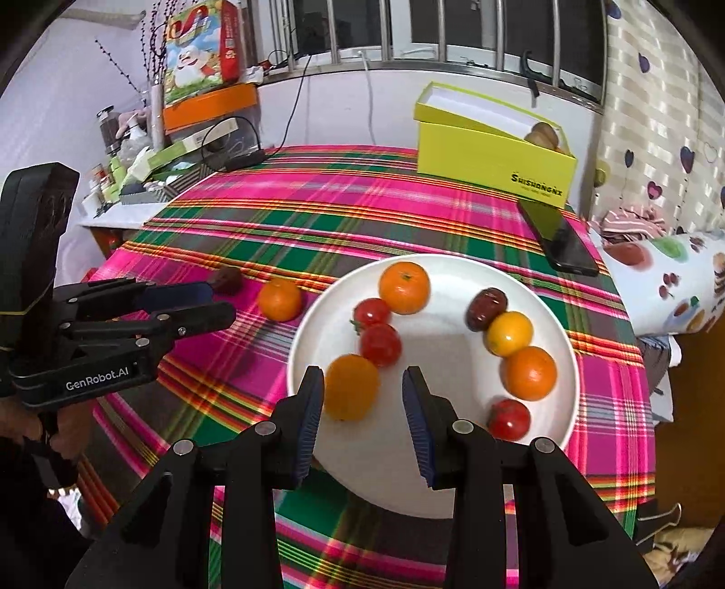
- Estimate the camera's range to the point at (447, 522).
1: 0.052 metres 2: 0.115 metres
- 2
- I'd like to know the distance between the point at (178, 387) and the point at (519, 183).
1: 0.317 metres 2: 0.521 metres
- 2
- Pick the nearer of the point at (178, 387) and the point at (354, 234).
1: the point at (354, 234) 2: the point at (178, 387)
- 2
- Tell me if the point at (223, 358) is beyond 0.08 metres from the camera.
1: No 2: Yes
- 2
